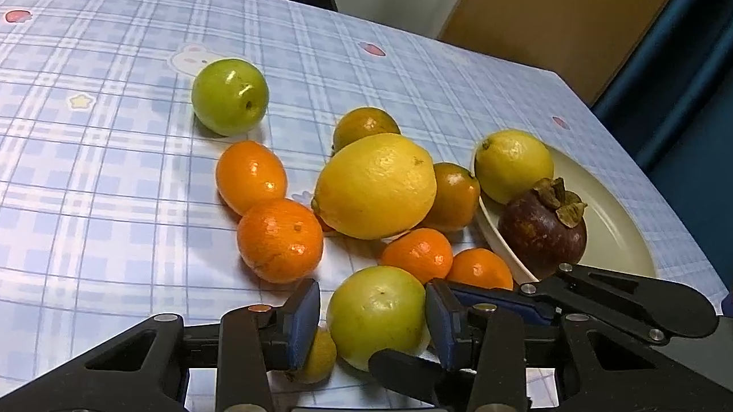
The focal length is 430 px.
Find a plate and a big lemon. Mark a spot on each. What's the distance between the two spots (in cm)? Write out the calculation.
Plate: at (618, 225), depth ≈ 35.3 cm
Big lemon: at (375, 186), depth ≈ 20.7 cm
Gap in the image plane ≈ 23.2 cm
Depth gap = 35.3 - 20.7 = 14.6 cm
Distance = sqrt(gap in the image plane^2 + depth gap^2) = sqrt(23.2^2 + 14.6^2) = 27.4 cm
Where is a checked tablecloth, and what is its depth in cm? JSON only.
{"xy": [64, 203], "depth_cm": 17.5}
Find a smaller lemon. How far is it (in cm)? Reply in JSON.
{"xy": [512, 166], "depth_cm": 28.2}
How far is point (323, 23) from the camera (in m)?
0.442
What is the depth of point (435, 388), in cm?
14.0
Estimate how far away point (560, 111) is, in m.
0.564
